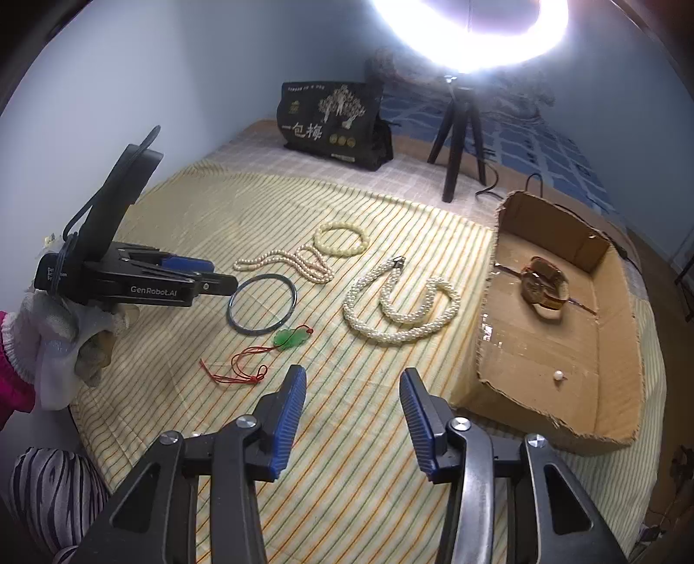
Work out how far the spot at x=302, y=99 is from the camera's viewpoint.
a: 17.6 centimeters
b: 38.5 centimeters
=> b
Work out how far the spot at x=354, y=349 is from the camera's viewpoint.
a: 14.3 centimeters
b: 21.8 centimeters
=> b
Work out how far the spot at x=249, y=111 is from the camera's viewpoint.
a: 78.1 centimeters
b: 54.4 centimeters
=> b
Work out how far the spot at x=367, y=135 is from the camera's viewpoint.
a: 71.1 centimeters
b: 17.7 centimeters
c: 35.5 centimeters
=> c
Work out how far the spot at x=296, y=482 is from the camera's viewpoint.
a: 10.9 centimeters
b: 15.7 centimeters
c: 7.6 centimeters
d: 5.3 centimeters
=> b
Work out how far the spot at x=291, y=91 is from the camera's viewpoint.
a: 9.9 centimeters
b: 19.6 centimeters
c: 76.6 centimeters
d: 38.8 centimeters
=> d
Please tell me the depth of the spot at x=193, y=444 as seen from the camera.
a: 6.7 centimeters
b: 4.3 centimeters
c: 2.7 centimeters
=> a
